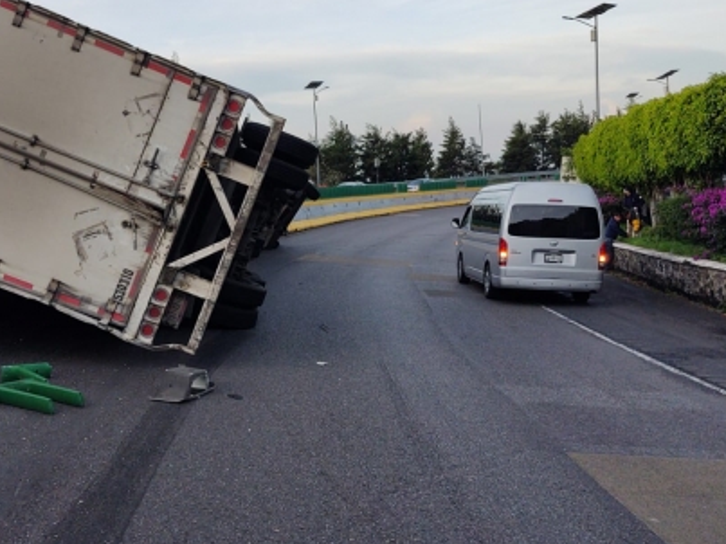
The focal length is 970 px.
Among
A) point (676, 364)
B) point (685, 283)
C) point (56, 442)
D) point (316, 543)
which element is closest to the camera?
point (316, 543)

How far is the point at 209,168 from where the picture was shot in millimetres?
9033

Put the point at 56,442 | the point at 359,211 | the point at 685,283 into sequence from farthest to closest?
the point at 359,211, the point at 685,283, the point at 56,442

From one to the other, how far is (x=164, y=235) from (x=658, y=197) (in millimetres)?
21151

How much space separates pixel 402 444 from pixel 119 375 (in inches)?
128

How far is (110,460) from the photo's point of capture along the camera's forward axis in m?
6.17

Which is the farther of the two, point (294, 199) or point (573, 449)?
point (294, 199)

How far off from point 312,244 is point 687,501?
2589cm

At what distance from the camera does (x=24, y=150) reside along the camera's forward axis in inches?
347

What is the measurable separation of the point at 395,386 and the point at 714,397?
2.92 m

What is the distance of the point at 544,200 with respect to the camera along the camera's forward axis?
16.6m

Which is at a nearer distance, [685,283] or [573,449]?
[573,449]

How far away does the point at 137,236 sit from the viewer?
29.3 feet

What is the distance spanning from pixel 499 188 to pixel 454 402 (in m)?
9.91

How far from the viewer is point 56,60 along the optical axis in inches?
351

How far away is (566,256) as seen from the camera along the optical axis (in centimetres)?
1649

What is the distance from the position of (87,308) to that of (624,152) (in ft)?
68.8

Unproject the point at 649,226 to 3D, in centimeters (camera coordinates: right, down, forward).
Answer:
(845, -137, 2940)

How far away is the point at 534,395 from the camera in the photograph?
8.90 metres

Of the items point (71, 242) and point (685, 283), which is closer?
point (71, 242)

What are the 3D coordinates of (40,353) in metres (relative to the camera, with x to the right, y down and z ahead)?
(-3.29, 0.84, 9.73)

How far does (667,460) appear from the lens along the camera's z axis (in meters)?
6.85

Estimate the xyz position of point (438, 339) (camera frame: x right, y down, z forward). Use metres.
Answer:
(0.93, 0.84, 12.14)
